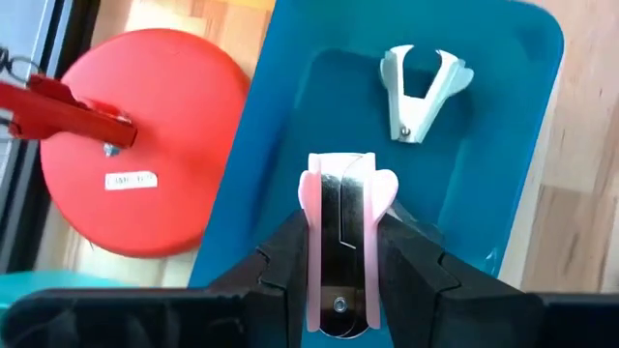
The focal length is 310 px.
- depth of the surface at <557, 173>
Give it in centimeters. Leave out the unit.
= 19.0
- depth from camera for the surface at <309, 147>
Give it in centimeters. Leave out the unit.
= 20.3
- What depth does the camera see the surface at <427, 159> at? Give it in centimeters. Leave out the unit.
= 19.6
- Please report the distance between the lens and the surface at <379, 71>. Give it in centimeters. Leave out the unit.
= 20.2
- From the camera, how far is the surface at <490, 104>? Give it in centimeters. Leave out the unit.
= 17.7
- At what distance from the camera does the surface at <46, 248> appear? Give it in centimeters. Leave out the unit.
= 21.9
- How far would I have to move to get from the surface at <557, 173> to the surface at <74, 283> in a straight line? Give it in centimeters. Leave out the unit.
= 31.6
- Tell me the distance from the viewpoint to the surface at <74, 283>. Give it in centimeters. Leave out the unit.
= 20.4
